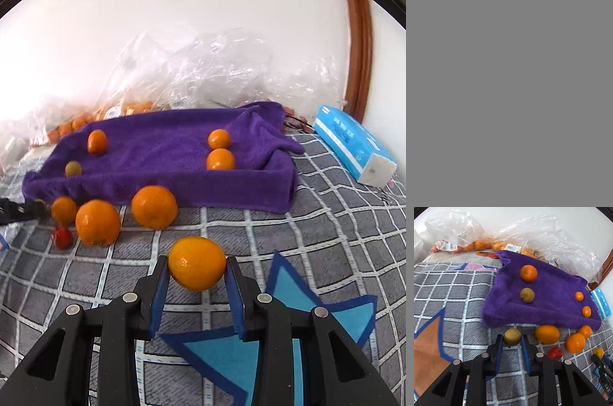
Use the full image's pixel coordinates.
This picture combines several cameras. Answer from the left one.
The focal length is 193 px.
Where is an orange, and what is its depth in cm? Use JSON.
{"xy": [197, 263], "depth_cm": 9.8}
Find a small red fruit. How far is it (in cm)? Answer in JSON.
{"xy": [62, 238], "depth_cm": 15.5}
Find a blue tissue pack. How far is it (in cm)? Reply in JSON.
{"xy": [353, 144], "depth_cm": 19.3}
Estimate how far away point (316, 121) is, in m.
0.276
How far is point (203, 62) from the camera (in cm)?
27.7
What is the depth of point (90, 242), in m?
0.147
